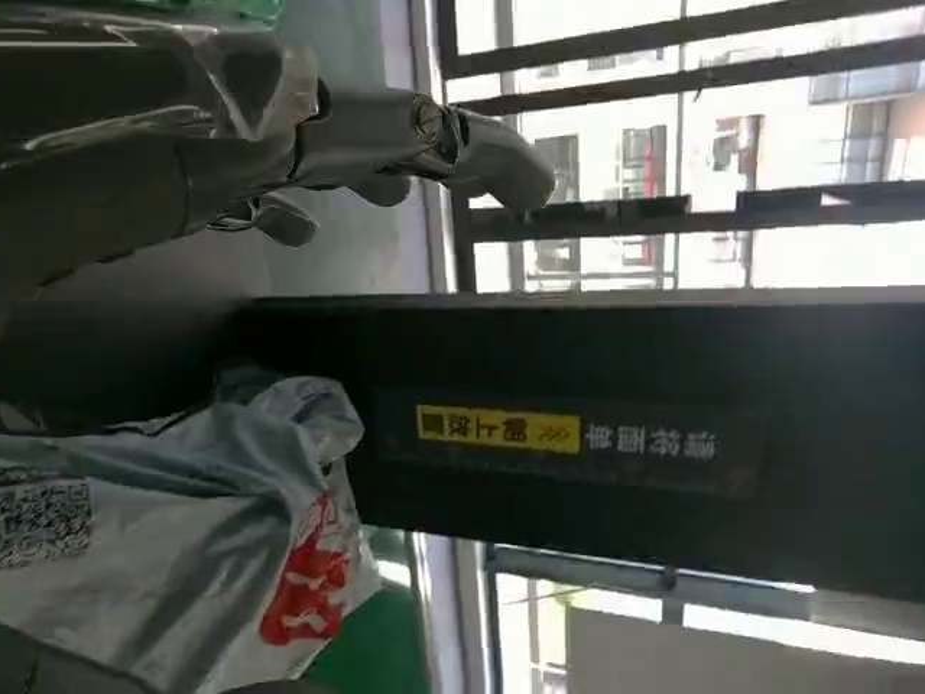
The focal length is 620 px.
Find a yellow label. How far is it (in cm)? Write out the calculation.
Pixel: (455, 425)
Endpoints: (417, 422), (580, 435)
Apparent size = sqrt((580 - 417)^2 + (435 - 422)^2) = 164 px
True size ≈ 9.3 cm
Distance = focal length * true size / apparent size = 620 * 9.3 / 164 = 35.2 cm
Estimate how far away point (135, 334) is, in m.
0.324
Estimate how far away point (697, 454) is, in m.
0.311
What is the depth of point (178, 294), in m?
0.354
